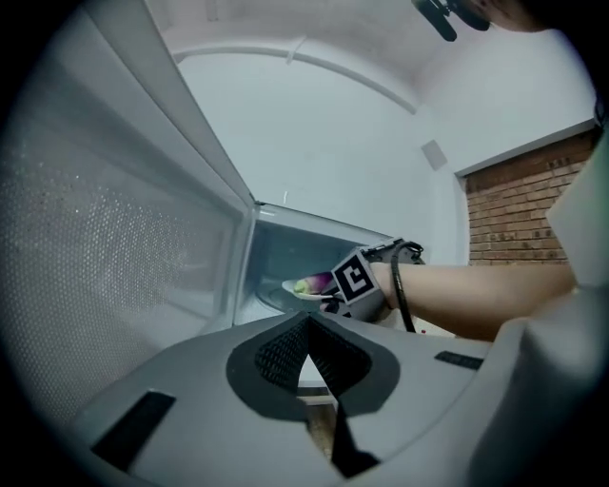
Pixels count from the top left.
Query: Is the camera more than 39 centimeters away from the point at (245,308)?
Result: no
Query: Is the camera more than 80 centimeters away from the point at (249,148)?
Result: no
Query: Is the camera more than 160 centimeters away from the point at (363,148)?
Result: no
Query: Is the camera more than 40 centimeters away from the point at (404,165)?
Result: yes
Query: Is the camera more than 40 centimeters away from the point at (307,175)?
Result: yes
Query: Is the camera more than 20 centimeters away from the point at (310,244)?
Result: yes
